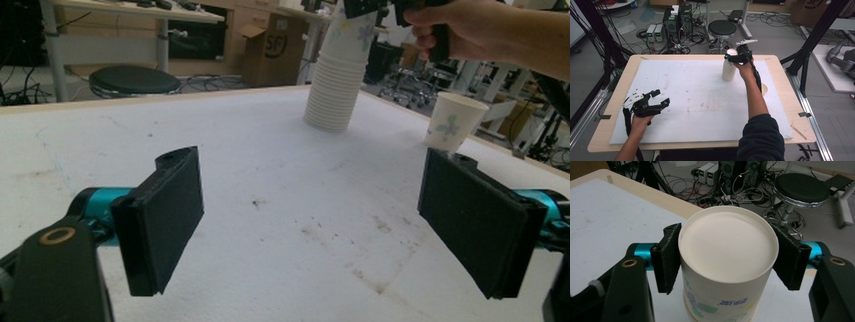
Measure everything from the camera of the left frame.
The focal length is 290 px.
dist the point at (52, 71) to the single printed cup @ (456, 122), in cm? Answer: They're about 179.7 cm apart.
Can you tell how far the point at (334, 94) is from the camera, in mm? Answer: Its depth is about 412 mm.
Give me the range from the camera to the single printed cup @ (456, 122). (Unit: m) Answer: The camera is 0.433 m from the single printed cup @ (456, 122).
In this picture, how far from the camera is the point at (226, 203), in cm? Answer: Its depth is about 24.9 cm.
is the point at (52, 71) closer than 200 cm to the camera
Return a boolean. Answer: true
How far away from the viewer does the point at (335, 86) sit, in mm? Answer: Roughly 406 mm from the viewpoint.
